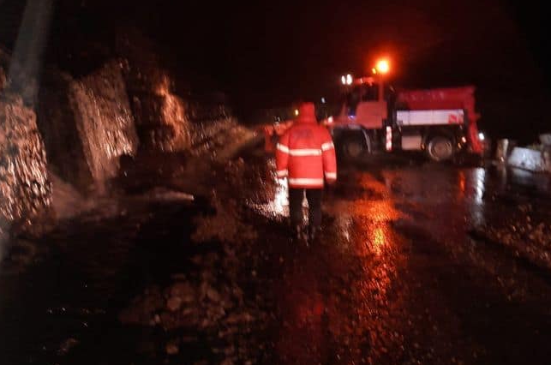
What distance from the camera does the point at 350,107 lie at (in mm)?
19605

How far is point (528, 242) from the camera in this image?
26.2 ft

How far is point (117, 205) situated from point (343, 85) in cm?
1151

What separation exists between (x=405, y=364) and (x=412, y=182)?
386 inches

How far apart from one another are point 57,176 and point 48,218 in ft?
6.54

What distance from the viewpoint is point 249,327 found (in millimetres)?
5182

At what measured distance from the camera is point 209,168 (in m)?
17.4

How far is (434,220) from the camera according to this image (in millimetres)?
9533

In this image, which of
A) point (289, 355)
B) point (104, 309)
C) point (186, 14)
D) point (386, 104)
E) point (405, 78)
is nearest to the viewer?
point (289, 355)

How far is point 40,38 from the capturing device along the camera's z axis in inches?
409

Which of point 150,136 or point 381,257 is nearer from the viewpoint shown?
point 381,257

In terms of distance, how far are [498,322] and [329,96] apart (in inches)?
645

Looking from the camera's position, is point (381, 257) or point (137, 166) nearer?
point (381, 257)

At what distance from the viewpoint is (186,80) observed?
24691 mm

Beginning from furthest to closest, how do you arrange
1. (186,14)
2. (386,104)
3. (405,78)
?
(405,78), (186,14), (386,104)

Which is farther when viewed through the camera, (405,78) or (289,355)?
(405,78)

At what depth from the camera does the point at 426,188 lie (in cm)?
1310

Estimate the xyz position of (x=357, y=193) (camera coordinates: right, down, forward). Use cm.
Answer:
(172, 22, 1239)

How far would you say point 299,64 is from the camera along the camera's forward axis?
59.6 m

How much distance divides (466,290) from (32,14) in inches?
335

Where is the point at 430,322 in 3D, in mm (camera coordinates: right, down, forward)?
(1384, 1251, 5303)

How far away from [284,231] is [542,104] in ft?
84.6

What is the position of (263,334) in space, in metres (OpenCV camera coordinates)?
(-0.10, 1.30, 5.05)
